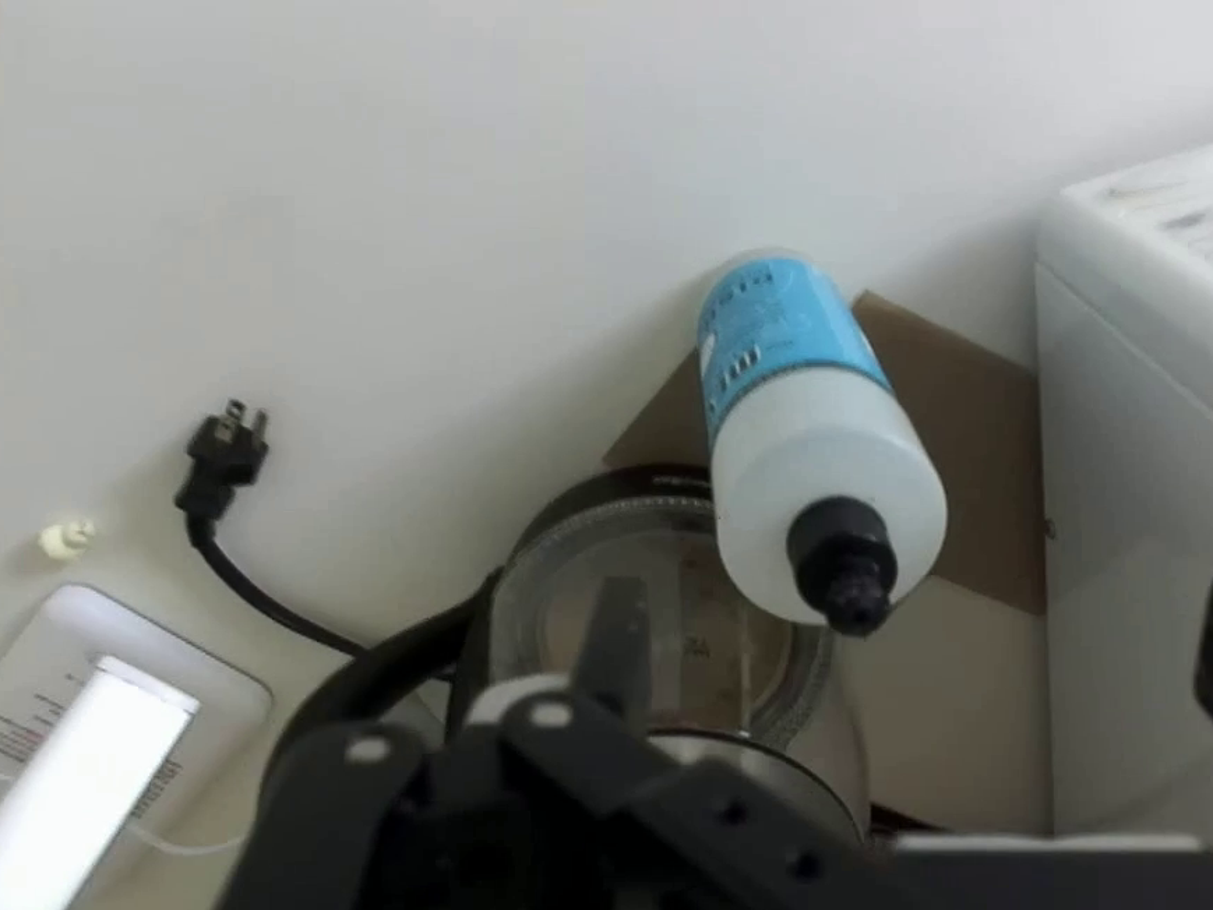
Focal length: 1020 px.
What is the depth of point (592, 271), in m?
0.409
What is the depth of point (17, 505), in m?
0.444
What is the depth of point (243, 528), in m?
0.456
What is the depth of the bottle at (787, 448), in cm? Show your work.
Physical size ~ 5.6 cm
Endpoints: (709, 457), (917, 434)
Size in pixels = sqrt((917 - 709)**2 + (457 - 434)**2) = 209 px
Distance from the camera = focal length * physical size / size in pixels = 1020 * 5.6 / 209 = 27.3 cm
